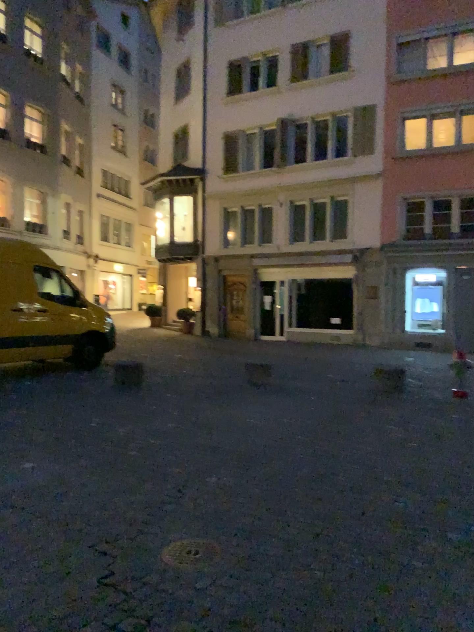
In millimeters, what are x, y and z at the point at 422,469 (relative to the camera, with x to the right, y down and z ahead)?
(1524, 1310, 4285)

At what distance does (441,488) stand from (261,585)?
193cm

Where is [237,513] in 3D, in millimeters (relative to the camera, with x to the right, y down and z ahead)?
(6, 1284, 3287)

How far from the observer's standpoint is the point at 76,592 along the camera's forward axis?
7.85 feet

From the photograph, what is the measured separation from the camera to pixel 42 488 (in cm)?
369

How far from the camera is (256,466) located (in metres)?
4.27

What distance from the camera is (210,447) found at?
483 centimetres

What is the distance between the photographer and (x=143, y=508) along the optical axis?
334cm

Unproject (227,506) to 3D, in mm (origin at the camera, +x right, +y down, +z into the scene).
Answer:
(-58, 1281, 3402)

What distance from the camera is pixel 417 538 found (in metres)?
2.96

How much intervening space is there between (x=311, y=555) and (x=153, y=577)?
2.71 ft

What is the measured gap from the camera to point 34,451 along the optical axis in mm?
4512

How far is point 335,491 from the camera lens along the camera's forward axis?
3.73 m

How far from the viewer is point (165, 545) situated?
284 cm
